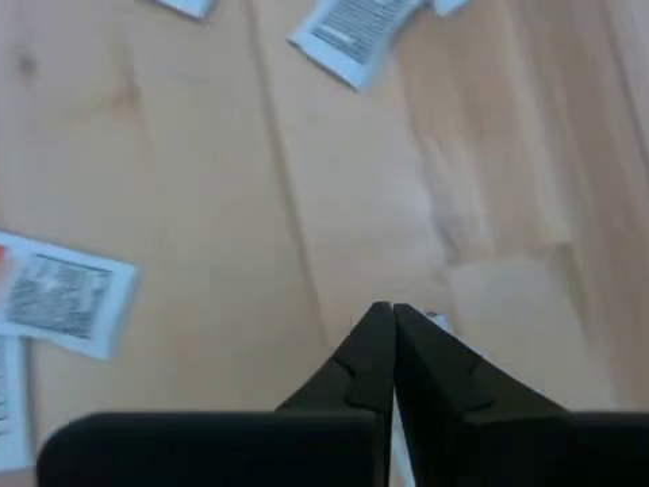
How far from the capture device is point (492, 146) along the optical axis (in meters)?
0.145

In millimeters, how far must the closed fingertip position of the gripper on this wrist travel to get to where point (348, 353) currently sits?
34

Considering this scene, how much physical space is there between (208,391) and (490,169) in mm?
116

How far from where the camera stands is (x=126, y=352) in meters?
0.141

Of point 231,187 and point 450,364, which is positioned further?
point 231,187

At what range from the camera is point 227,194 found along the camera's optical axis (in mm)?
145

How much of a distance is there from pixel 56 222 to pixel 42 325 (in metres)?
0.033

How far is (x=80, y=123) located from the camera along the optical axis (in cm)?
14.8

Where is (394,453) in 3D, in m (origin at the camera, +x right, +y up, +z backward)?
(0.022, -0.066, -0.136)

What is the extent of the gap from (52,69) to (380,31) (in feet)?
0.362

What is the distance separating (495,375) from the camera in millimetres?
67

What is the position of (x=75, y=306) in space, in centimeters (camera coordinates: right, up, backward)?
(-7.8, -2.0, -14.2)

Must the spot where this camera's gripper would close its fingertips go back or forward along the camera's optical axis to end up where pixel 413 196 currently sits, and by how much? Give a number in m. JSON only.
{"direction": "forward", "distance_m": 0.035}

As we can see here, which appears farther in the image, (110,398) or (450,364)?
(110,398)

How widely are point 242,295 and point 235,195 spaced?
0.032 metres

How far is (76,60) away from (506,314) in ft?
0.542

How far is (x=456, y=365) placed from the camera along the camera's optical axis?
2.79 inches

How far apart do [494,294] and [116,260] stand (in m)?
0.122

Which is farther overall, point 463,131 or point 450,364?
point 463,131

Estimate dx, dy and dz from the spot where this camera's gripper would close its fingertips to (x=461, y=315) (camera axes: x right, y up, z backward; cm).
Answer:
(2.7, -0.5, -3.1)

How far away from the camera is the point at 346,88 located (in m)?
0.148

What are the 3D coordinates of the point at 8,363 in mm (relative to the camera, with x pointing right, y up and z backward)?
(-97, -37, -141)

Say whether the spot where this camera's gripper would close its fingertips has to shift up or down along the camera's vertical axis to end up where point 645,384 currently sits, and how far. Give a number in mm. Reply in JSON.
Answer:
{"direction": "down", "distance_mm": 27}

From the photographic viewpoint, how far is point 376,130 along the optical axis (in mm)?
146

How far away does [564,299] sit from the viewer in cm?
13.9
